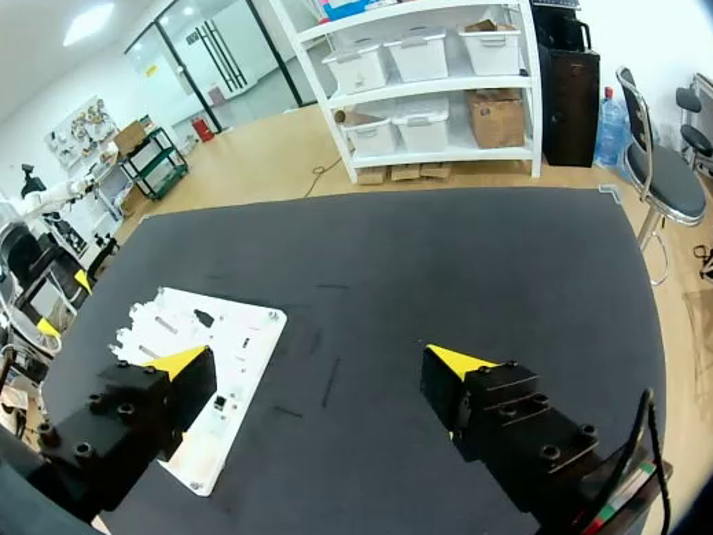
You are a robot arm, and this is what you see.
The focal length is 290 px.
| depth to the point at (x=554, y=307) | 25.4 cm |
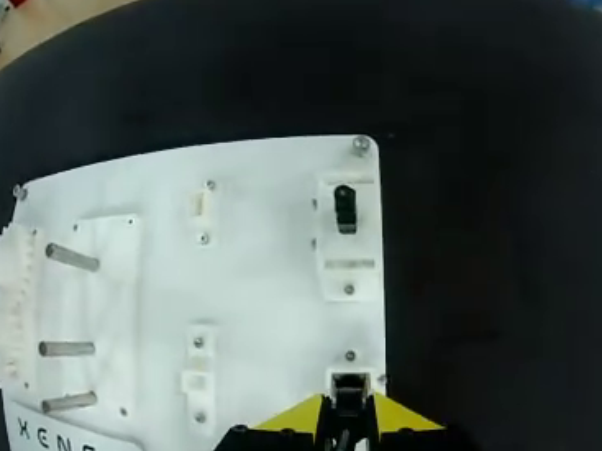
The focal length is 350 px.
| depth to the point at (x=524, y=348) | 14.8 cm |
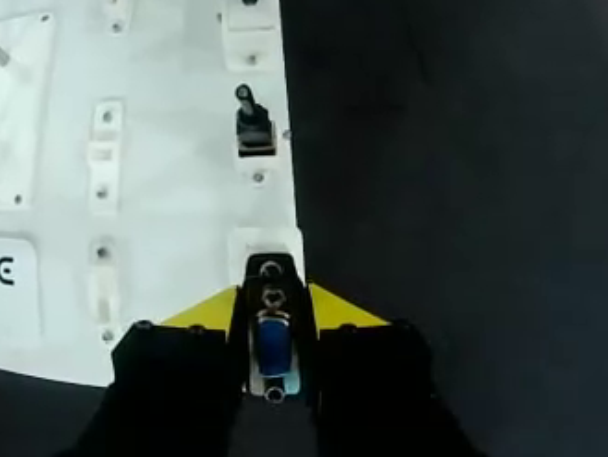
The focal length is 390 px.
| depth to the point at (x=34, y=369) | 16.5 cm |
